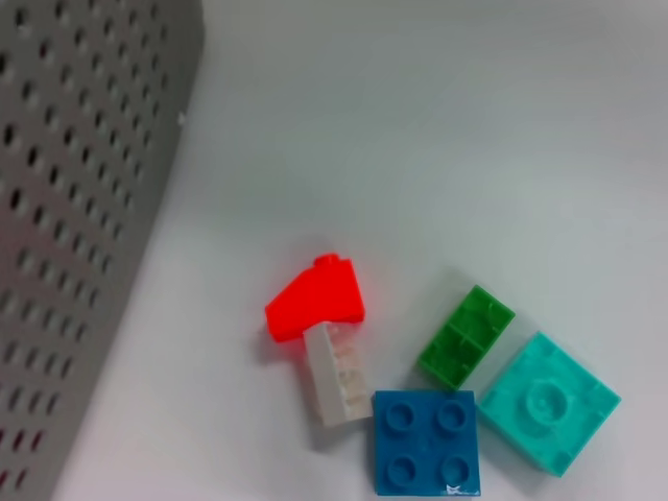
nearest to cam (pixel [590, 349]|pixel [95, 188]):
Pixel [95, 188]
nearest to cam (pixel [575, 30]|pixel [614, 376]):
Pixel [614, 376]
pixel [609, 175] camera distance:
8.9 inches
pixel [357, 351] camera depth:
8.3 inches
